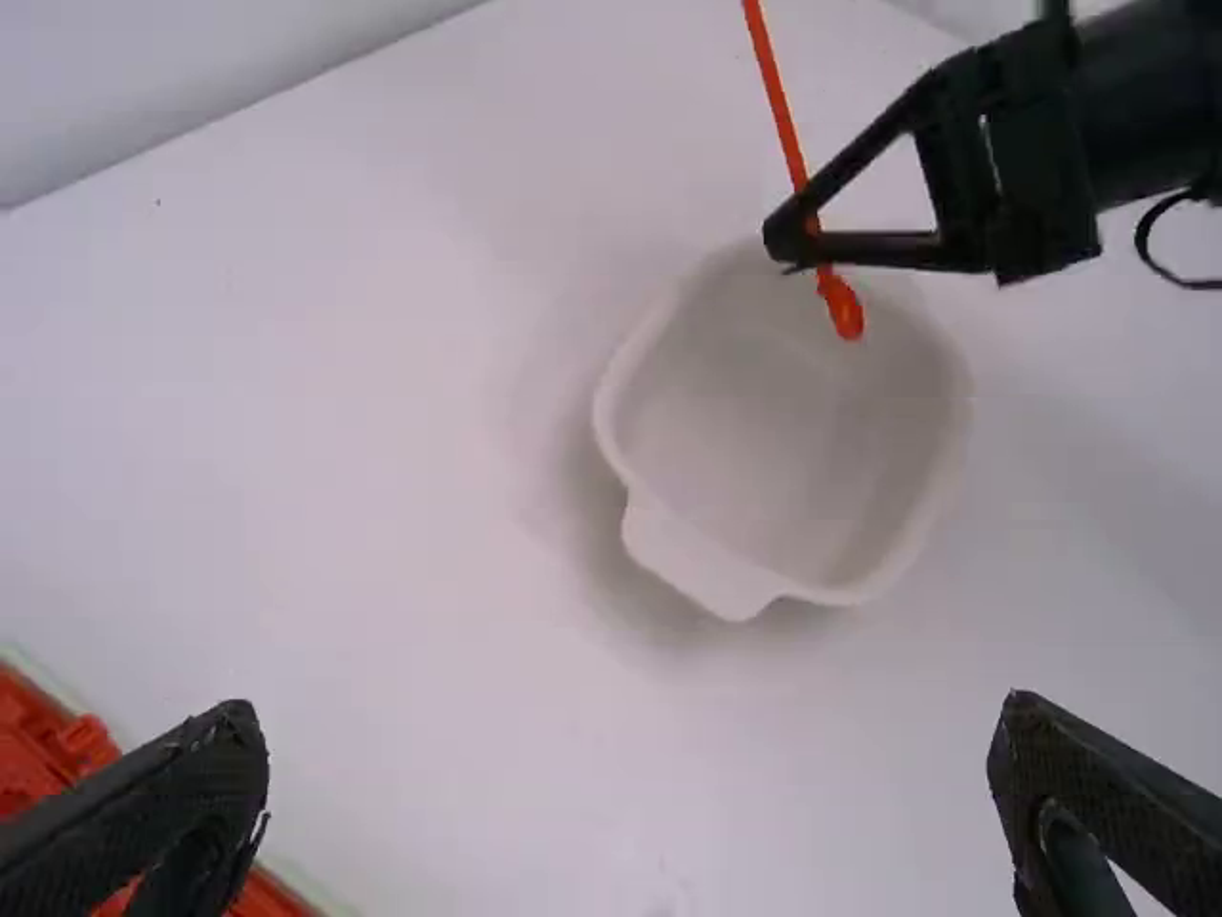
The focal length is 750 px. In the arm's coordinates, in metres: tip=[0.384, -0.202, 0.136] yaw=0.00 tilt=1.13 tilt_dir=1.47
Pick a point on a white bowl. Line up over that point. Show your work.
White bowl: pixel (783, 453)
Going straight down, the gripper lands at: (517, 914)
Gap right in the image ≈ 0.108 m
Gap up in the image ≈ 0.191 m
Image right, in the arm's axes = (cos(yaw), sin(yaw)) = (cos(0.00), sin(0.00)) = (1.000, 0.000)
Image up, in the arm's axes = (-sin(yaw), cos(yaw)) = (0.000, 1.000)
Move = gap right × image right + gap up × image up = 0.108 × (1.000, 0.000) + 0.191 × (0.000, 1.000) = (0.108, 0.191) m
Target = tip + move = (0.384, -0.202) + (0.108, 0.191) = (0.492, -0.011) m
Length of the move = √(0.108² + 0.191²) = 0.219 m
Lined up before the move (within 0.02 m)? 0.219 ≥ 0.02, so no
